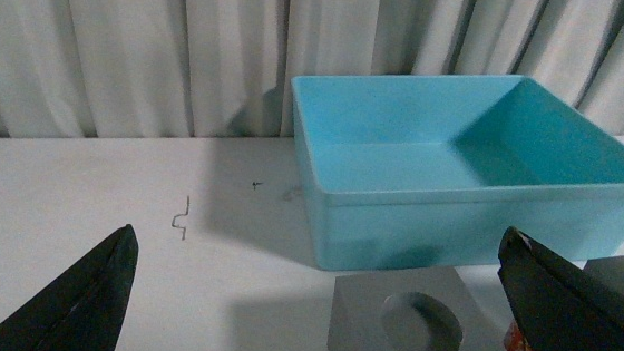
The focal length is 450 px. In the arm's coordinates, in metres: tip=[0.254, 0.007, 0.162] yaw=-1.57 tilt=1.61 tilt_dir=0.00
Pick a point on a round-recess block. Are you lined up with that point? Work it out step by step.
Round-recess block: at (413, 343)
Spot straight below the gripper: below the image
Gap right in the image ≈ 0.093 m
Gap up in the image ≈ 0.110 m
Image right, in the arm's axes = (cos(yaw), sin(yaw)) = (cos(-1.57), sin(-1.57)) = (0.001, -1.000)
Image up, in the arm's axes = (-sin(yaw), cos(yaw)) = (1.000, 0.001)
Move = gap right · image right + gap up · image up = 0.093 · (0.001, -1.000) + 0.110 · (1.000, 0.001) = (0.110, -0.093) m
Target = tip + move = (0.254, 0.007) + (0.110, -0.093) = (0.364, -0.086) m
Distance to move = √(0.110² + (-0.093)²) = 0.144 m
Lined up (within 0.02 m)? 0.144 ≥ 0.02, so no
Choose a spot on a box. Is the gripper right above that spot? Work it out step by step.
Box: at (413, 221)
Spot straight below the gripper: below the image
Gap right in the image ≈ 0.125 m
Gap up in the image ≈ 0.227 m
Image right, in the arm's axes = (cos(yaw), sin(yaw)) = (cos(-1.57), sin(-1.57)) = (0.001, -1.000)
Image up, in the arm's axes = (-sin(yaw), cos(yaw)) = (1.000, 0.001)
Move = gap right · image right + gap up · image up = 0.125 · (0.001, -1.000) + 0.227 · (1.000, 0.001) = (0.227, -0.125) m
Target = tip + move = (0.254, 0.007) + (0.227, -0.125) = (0.481, -0.118) m
Distance to move = √(0.227² + (-0.125)²) = 0.259 m
Lined up (within 0.02 m)? 0.259 ≥ 0.02, so no
